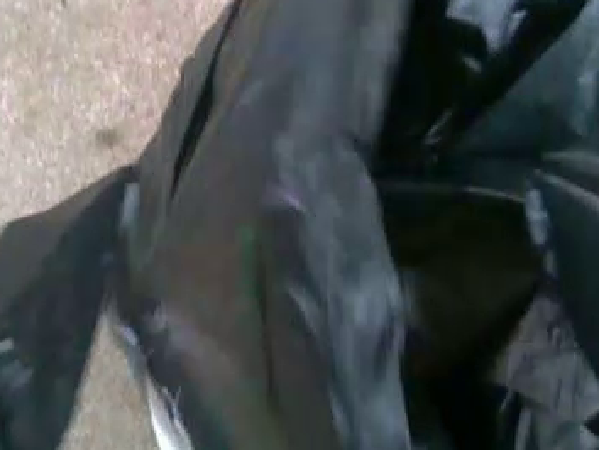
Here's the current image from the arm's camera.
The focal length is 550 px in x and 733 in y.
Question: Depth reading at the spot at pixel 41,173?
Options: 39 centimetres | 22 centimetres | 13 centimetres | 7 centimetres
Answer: 39 centimetres

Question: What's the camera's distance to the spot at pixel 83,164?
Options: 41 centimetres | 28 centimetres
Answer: 41 centimetres

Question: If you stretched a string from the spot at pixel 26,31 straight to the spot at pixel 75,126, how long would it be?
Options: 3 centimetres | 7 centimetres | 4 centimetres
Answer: 7 centimetres

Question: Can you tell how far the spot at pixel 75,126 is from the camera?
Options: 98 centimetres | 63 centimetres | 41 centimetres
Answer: 41 centimetres

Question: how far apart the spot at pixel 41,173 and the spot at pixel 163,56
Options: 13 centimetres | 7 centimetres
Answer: 13 centimetres

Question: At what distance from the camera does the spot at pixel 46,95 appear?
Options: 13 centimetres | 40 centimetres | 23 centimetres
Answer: 40 centimetres

